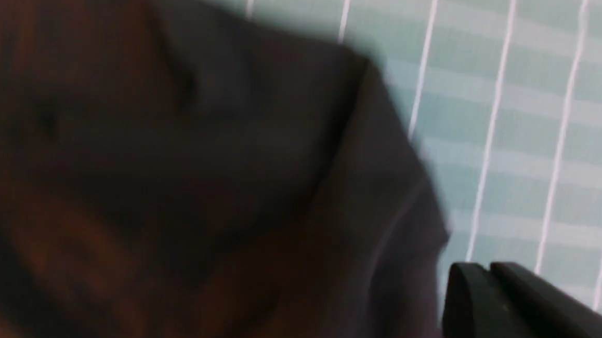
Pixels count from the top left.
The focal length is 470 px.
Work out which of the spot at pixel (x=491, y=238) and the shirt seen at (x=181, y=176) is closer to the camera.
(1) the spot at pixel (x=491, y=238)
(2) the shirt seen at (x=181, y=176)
(2)

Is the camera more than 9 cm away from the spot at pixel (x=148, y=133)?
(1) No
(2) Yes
(2)

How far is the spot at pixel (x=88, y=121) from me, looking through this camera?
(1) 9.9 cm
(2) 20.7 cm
(2)

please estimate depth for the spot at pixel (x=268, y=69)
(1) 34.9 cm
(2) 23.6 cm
(2)

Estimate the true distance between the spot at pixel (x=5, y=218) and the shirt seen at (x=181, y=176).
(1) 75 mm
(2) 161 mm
(1)

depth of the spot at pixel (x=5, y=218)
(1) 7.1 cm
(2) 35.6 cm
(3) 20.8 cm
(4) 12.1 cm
(3)

